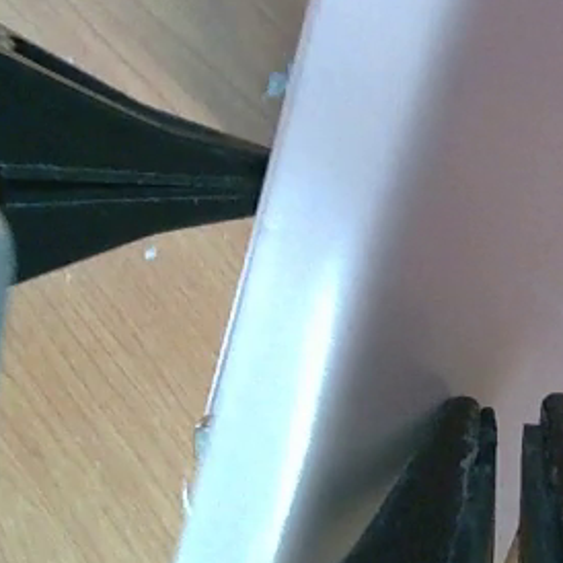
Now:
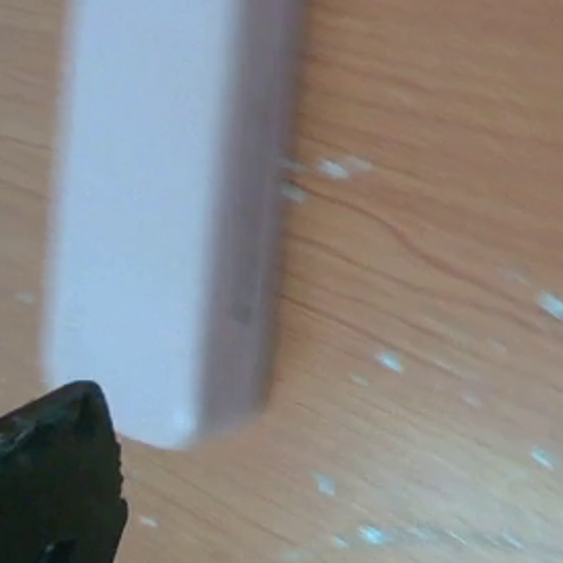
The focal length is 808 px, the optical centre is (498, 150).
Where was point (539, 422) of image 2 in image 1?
out of view
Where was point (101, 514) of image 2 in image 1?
on the gripper
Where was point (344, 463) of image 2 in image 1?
out of view
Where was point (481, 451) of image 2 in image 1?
out of view
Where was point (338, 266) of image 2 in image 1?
out of view
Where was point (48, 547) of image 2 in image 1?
on the gripper
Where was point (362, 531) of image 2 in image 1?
out of view
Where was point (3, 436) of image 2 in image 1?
on the gripper
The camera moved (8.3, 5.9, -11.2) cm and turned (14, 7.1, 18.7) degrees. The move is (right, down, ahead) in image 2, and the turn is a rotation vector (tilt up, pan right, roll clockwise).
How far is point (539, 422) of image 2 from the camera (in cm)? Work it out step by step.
In image 1: out of view, so can't triangulate
Depth: about 21.3 cm
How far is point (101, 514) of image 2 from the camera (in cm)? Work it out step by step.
In image 1: it moves with the camera, so can't triangulate
Depth: about 9.4 cm
